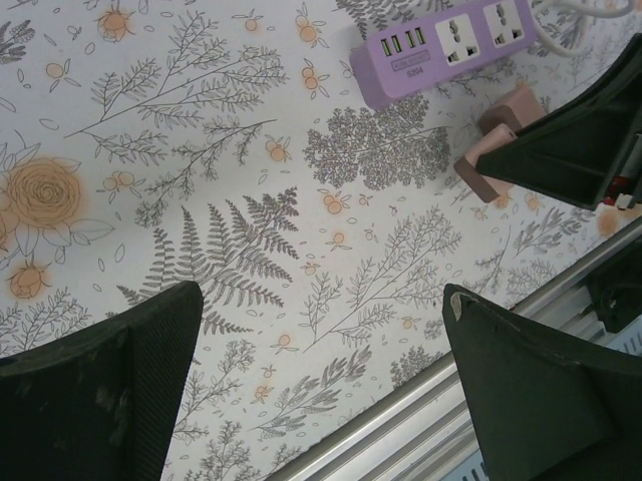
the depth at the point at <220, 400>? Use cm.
28.6cm
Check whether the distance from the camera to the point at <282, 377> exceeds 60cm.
no
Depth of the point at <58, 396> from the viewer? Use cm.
7.1cm
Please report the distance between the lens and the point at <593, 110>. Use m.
0.237m
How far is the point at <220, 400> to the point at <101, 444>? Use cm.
21.6cm
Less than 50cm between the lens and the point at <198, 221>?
yes
